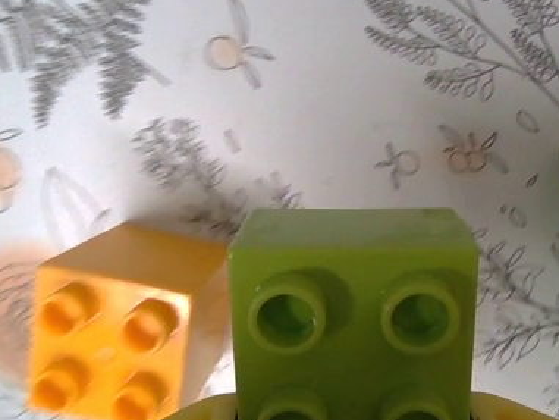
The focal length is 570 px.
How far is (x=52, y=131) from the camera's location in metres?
0.153

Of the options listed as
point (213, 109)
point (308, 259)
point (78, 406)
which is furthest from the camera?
point (213, 109)

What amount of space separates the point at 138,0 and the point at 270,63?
36 mm

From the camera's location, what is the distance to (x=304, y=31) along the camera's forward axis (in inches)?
5.42

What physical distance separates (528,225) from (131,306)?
0.310 ft

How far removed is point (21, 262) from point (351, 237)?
4.48 inches

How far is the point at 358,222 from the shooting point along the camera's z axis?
8.5 centimetres

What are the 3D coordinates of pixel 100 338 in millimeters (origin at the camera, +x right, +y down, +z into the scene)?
(-35, 25, 117)

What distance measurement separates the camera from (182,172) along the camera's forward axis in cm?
14.9

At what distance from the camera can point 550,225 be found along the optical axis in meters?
0.136

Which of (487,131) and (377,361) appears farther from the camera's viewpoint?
(487,131)

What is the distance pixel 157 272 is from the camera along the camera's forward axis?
0.123 meters

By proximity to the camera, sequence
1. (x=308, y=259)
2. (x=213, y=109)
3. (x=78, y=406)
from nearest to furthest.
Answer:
1. (x=308, y=259)
2. (x=78, y=406)
3. (x=213, y=109)

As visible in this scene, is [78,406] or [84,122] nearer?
[78,406]

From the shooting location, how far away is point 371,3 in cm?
13.4

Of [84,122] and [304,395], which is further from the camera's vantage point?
[84,122]

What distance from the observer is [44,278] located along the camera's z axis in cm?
11.7

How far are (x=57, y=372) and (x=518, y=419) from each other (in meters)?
0.086

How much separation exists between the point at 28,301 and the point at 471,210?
0.120m

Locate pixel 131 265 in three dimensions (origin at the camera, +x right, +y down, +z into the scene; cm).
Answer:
(-3.1, 1.2, 12.4)

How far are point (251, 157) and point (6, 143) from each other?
0.064 m

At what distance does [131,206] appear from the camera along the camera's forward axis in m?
0.153

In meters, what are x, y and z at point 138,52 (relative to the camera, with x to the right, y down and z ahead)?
(-0.034, -0.039, 0.145)
